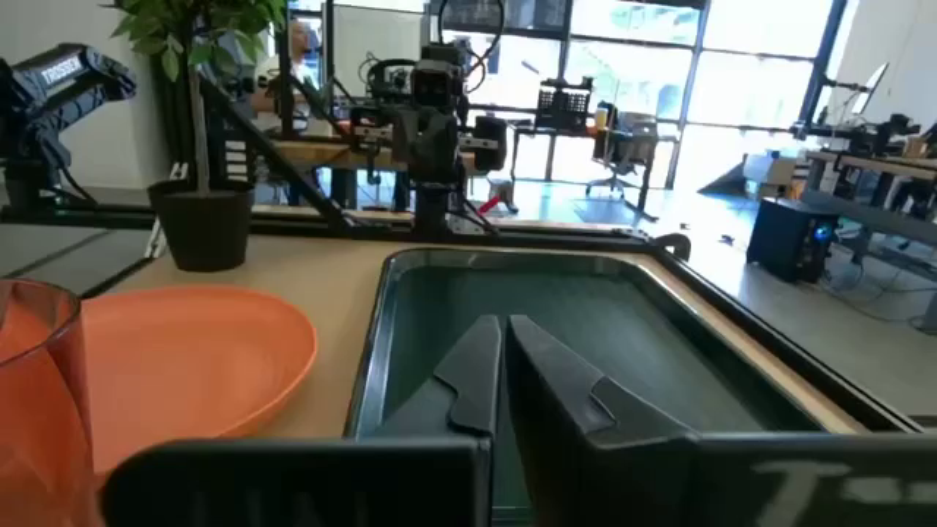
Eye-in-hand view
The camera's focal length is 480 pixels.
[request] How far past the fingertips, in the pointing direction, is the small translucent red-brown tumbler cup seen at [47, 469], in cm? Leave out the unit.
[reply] 4.6
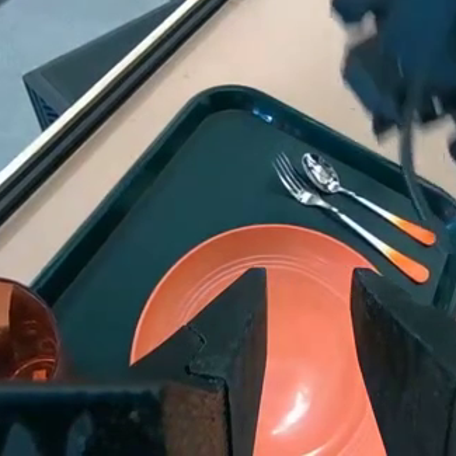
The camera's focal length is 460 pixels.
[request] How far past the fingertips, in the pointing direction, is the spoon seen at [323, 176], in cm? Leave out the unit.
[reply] 40.2
